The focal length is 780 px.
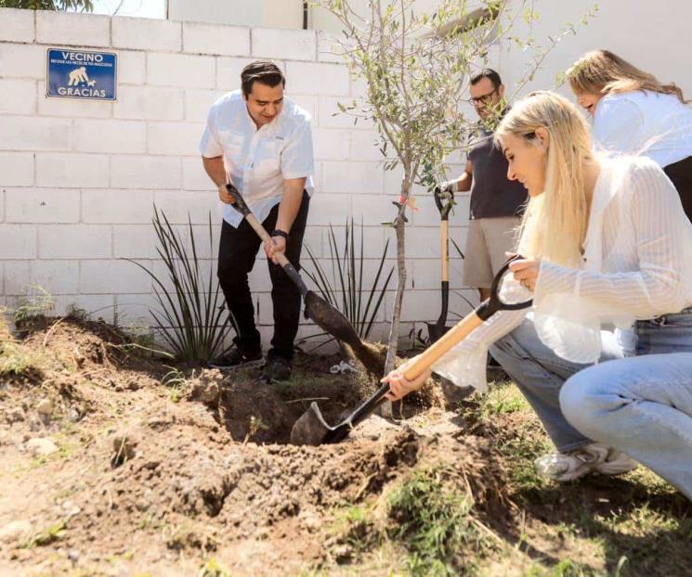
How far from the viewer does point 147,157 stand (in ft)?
14.8

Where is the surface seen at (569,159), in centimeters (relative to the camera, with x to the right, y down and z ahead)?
(63, -36, 217)

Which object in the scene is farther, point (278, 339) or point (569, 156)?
point (278, 339)

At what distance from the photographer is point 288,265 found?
3723 millimetres

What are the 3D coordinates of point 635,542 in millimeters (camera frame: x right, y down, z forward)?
(783, 686, 2096)

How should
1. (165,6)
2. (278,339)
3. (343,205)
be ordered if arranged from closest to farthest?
(278,339) < (343,205) < (165,6)

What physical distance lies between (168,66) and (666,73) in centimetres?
304

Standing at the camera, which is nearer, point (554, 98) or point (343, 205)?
point (554, 98)

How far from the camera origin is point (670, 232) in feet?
6.86

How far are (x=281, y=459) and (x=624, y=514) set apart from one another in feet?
3.39

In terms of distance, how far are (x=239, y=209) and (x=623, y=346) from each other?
84.0 inches

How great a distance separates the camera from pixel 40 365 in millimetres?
3309

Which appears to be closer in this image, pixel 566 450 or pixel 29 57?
pixel 566 450

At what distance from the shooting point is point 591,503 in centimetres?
238

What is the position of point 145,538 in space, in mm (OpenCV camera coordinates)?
(-519, 648, 2008)

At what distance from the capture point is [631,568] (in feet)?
6.48

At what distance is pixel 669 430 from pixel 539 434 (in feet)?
3.09

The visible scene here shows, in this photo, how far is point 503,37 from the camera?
4.88 m

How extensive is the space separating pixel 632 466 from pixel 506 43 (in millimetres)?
3201

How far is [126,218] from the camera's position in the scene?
4527 millimetres

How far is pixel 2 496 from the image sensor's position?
2400 millimetres

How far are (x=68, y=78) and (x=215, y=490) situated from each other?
3.07 meters

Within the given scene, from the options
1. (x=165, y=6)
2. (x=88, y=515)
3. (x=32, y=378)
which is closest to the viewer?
(x=88, y=515)
